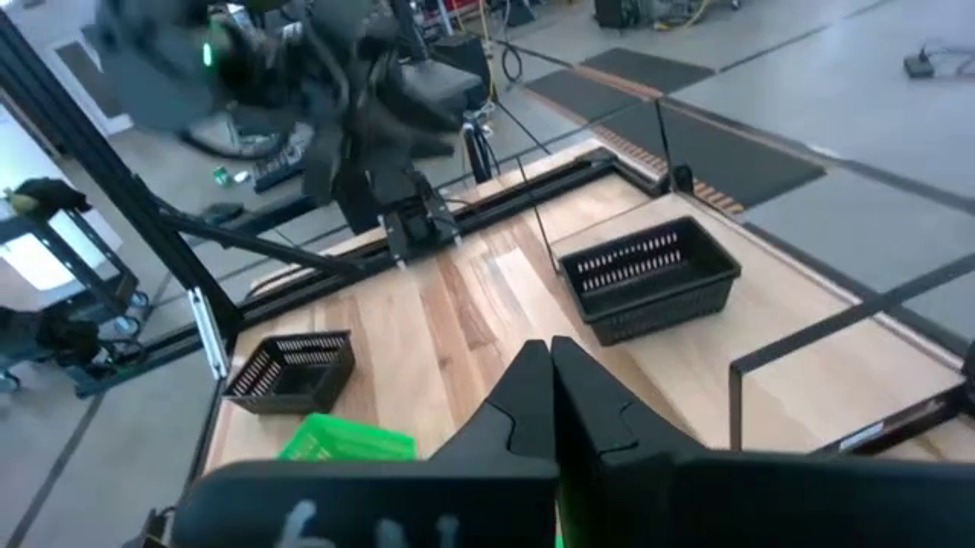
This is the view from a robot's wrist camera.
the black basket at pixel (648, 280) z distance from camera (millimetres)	564
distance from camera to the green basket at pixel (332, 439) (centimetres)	54.3
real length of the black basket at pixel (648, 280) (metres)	0.167
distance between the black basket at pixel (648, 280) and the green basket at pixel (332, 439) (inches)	15.5
